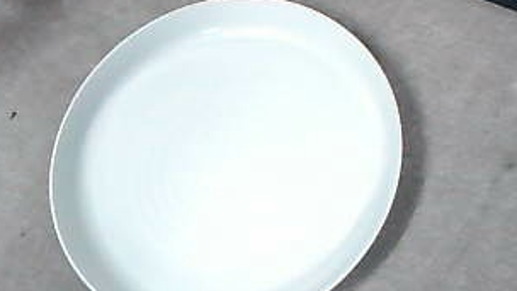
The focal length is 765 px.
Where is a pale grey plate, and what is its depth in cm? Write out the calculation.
Pixel: (226, 164)
Opposite edges: (50, 167), (402, 167)
Size in pixels = 402 - 50 = 352 px
Physical size: about 18.7 cm
Distance from the camera = focal length * physical size / size in pixels = 765 * 18.7 / 352 = 40.6 cm
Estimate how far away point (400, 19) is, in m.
0.411
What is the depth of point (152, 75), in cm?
43.9
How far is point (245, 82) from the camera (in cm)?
42.0
